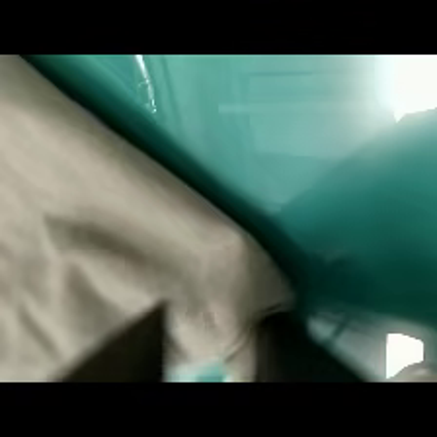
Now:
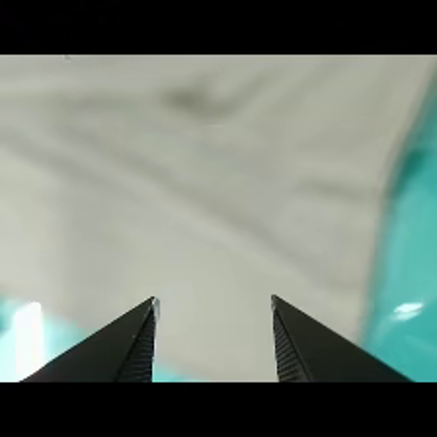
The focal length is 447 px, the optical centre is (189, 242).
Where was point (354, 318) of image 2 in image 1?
out of view
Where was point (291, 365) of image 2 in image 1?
on the gripper
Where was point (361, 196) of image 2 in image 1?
out of view
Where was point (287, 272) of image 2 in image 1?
out of view
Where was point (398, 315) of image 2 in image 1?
out of view
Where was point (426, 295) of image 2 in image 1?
out of view
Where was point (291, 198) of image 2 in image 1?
out of view
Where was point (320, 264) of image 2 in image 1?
out of view
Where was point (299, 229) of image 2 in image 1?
out of view
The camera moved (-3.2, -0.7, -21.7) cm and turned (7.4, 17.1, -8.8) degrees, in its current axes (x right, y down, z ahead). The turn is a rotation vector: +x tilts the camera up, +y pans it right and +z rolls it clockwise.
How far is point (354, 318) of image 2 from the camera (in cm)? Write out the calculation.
Match in image 1: out of view, so can't triangulate
Estimated depth ≈ 31.6 cm
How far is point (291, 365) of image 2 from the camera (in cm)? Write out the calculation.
Match in image 1: it moves with the camera, so can't triangulate
Estimated depth ≈ 13.6 cm
